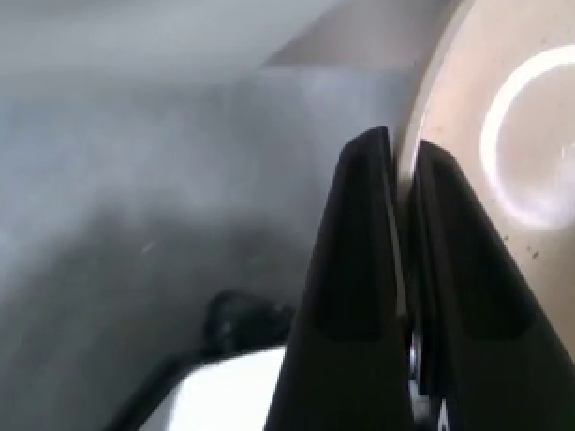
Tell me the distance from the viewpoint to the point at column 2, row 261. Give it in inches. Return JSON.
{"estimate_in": 28}
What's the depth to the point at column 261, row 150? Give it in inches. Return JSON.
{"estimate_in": 32}
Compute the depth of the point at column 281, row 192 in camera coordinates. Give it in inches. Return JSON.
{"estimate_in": 32}
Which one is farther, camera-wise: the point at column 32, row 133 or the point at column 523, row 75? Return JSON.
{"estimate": "point at column 32, row 133"}
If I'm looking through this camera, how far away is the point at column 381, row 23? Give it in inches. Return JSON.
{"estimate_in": 27}
